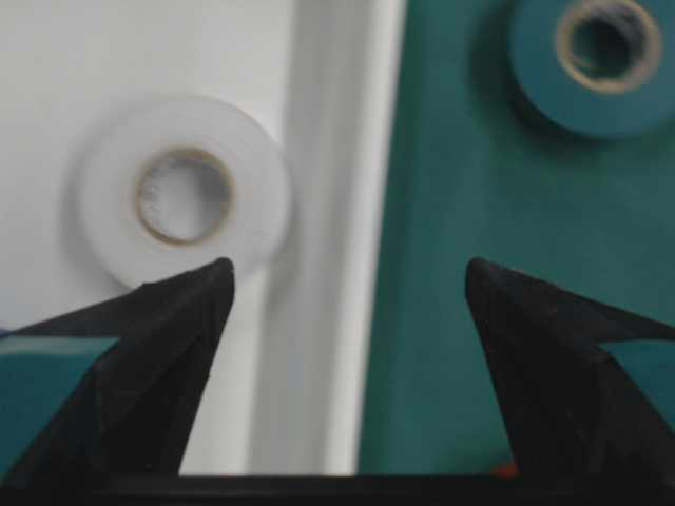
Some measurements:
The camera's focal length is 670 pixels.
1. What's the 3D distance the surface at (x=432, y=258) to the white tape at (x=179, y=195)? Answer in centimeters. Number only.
10.3
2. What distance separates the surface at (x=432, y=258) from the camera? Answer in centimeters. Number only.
26.5
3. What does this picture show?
Two black gripper fingers reach into a view from above of a white roll of tape in a white container and a teal roll on a green surface, with a bit of something red near the bottom.
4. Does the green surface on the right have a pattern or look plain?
The green surface looks plain, with no clear pattern.
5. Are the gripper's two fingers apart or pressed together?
The two fingers are apart, with a wide gap between them.
